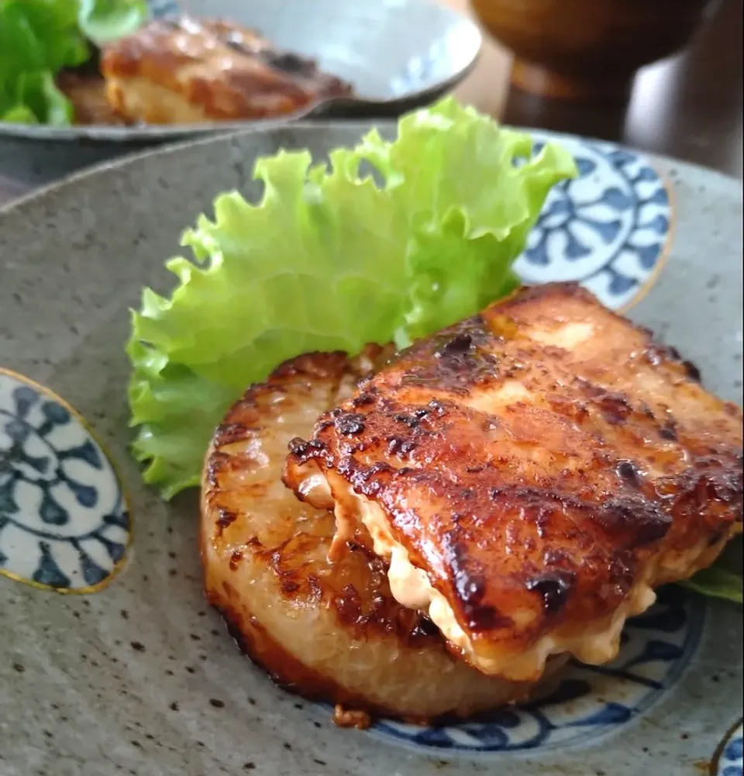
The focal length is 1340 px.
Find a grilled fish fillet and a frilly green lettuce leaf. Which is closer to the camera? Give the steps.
Grilled fish fillet: at (531, 477), depth ≈ 24.1 cm
Frilly green lettuce leaf: at (331, 269), depth ≈ 31.0 cm
Compare the depths: 24.1 < 31.0
Answer: grilled fish fillet
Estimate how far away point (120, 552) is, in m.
0.271
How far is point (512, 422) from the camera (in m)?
0.252
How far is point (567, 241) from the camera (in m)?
0.355
